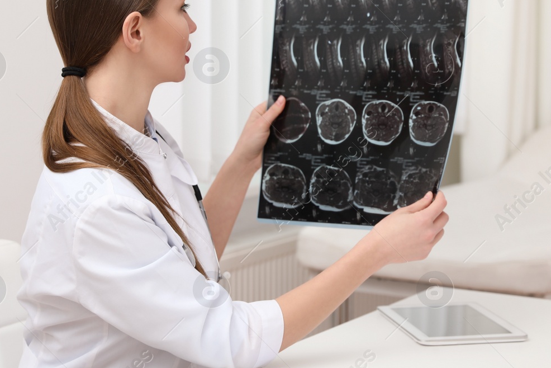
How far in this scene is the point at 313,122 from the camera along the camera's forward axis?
5.11ft

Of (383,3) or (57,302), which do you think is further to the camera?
(383,3)

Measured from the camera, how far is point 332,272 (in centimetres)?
126

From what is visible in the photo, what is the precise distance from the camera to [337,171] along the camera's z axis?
5.01 feet

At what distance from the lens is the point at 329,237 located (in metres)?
2.26

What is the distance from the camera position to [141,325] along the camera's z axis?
3.74ft

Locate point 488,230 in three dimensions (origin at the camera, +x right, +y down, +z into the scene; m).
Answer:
(0.60, 0.13, 2.41)

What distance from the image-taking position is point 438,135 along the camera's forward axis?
4.71ft

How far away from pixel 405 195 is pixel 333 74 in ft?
0.86

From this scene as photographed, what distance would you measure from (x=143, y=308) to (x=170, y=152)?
37 cm

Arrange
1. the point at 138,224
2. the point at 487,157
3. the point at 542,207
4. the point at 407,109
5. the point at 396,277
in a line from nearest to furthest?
the point at 138,224, the point at 407,109, the point at 396,277, the point at 542,207, the point at 487,157

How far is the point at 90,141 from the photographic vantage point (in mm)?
1227

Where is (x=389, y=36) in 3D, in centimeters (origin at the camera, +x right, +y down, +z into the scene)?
(20, -26, 150)

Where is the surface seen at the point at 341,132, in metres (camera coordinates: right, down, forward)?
(0.12, -0.09, 1.54)

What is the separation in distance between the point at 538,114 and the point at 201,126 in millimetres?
1663

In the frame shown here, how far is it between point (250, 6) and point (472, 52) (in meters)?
1.26

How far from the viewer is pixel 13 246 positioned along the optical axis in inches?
59.6

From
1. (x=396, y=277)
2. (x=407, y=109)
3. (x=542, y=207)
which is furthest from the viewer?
(x=542, y=207)

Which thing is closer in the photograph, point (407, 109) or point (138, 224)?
point (138, 224)

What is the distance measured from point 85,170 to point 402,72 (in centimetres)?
59

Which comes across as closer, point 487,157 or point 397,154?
point 397,154

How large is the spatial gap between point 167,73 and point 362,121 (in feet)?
1.25

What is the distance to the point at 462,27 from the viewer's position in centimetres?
144
